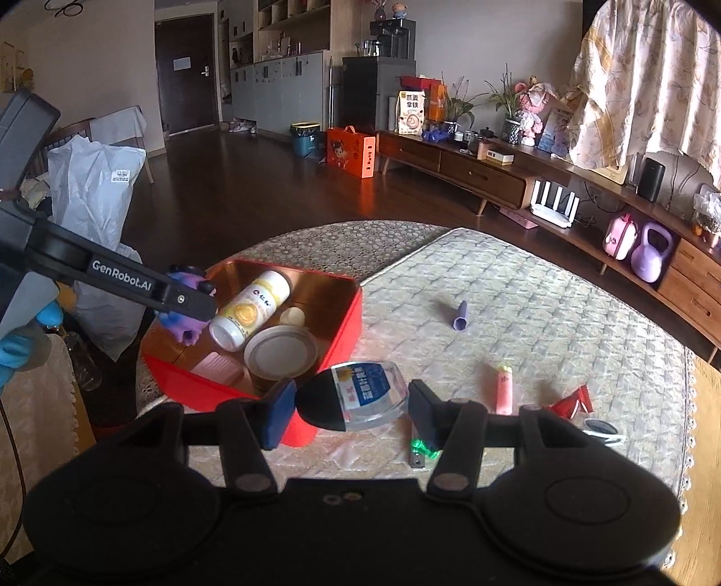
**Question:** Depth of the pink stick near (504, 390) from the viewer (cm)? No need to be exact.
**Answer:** The pink stick near (504, 390) sits about 32 centimetres away.

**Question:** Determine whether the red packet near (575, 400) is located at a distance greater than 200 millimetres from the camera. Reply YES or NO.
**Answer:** YES

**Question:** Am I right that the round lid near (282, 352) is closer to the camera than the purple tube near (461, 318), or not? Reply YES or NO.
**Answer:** YES

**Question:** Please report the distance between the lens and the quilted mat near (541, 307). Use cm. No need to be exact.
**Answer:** I'd estimate 45 centimetres.

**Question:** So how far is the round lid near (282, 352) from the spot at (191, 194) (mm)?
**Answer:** 2317 millimetres or so.

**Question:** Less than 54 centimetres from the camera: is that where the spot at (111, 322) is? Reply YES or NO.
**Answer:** NO

